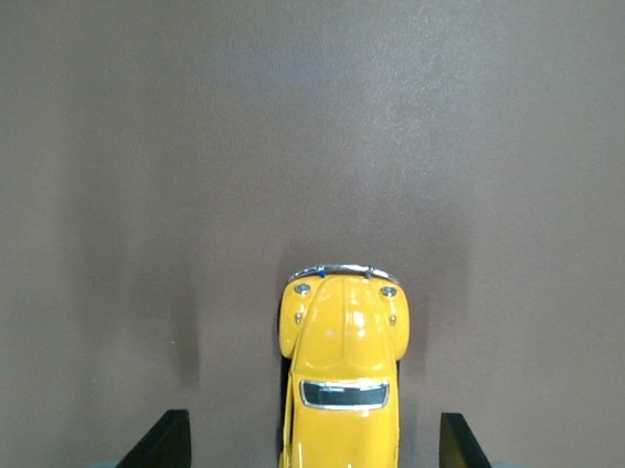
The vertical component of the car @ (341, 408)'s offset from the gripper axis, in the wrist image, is 17mm up.
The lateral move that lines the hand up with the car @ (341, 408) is 9mm right.
